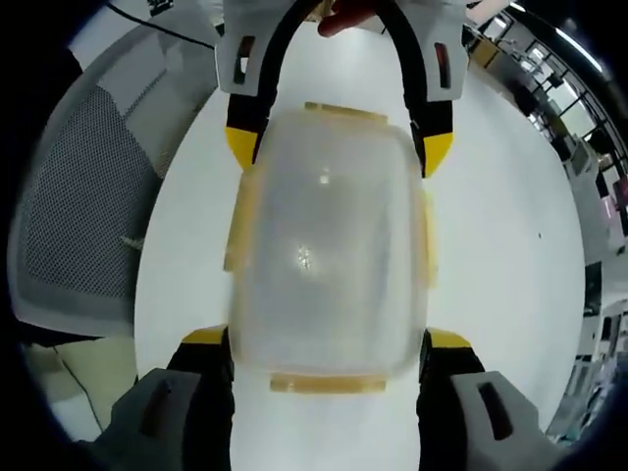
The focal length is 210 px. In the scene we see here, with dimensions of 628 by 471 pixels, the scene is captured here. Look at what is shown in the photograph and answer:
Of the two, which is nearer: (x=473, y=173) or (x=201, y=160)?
(x=201, y=160)

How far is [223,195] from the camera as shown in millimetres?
179

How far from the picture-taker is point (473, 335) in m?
0.172

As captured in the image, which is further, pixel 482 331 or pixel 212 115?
pixel 212 115

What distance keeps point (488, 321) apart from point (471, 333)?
0.034 meters

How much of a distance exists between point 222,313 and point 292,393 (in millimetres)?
94

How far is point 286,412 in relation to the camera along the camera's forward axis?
13.8cm

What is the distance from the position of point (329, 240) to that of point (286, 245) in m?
0.037

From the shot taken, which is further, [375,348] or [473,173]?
[473,173]

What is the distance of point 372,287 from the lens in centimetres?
17.7

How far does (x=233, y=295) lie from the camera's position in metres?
0.162

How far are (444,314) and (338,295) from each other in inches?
4.51

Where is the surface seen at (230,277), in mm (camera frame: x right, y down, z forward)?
(-79, 32, 165)

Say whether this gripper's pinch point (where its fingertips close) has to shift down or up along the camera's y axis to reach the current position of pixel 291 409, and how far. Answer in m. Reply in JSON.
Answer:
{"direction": "down", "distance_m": 0.098}

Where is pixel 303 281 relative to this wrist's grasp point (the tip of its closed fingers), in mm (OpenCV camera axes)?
(-27, -21, 44)

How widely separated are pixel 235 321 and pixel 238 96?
6.60 inches

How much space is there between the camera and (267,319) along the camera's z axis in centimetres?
16.3

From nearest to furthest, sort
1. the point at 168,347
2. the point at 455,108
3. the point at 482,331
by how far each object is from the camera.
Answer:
1. the point at 168,347
2. the point at 482,331
3. the point at 455,108

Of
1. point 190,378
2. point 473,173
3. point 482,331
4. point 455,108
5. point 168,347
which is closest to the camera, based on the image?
point 190,378

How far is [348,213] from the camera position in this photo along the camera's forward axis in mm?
182

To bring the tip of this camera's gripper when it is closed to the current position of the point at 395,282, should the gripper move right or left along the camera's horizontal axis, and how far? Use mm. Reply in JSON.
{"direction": "right", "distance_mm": 57}

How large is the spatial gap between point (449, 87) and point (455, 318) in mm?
206

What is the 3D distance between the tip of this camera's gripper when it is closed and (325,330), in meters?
0.046

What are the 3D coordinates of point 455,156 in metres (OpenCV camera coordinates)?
(0.184, -0.115, 0.226)

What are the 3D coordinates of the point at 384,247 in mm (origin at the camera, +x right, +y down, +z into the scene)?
(56, 7, 183)

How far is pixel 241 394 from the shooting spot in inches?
5.45

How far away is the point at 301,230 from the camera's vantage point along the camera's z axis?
0.176 meters
